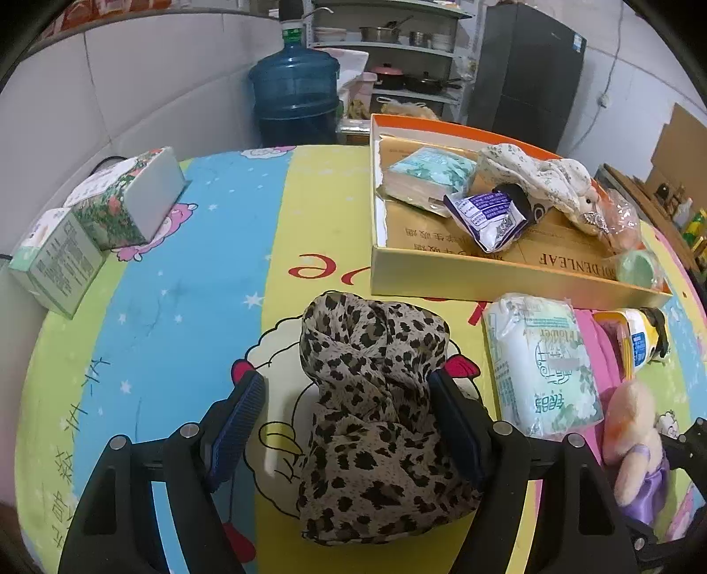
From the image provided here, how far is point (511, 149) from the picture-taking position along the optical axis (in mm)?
141

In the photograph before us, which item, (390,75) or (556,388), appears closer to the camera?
(556,388)

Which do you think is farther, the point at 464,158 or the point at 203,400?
the point at 464,158

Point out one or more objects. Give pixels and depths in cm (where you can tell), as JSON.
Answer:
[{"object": "green tissue pack", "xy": [544, 367], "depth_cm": 9.3}, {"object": "shallow orange-rimmed cardboard box", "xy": [486, 276], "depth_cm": 12.4}, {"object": "leopard-print scarf", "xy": [376, 406], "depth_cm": 8.9}, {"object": "water jug", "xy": [296, 93]}]

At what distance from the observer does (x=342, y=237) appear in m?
0.170

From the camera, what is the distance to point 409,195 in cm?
17.7

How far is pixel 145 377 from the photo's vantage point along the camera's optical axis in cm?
11.4

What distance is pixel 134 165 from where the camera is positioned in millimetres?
151

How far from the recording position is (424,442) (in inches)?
3.31

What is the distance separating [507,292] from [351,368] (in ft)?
0.324

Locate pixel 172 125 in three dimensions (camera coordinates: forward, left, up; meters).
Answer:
(0.325, 0.304, 0.307)

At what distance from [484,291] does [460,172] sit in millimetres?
98

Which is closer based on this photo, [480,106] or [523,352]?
[523,352]

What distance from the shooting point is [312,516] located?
0.206ft

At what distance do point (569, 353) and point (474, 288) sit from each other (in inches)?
2.42

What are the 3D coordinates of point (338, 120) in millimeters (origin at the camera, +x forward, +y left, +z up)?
(734, 31, 583)

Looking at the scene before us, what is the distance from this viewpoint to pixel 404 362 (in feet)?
0.325
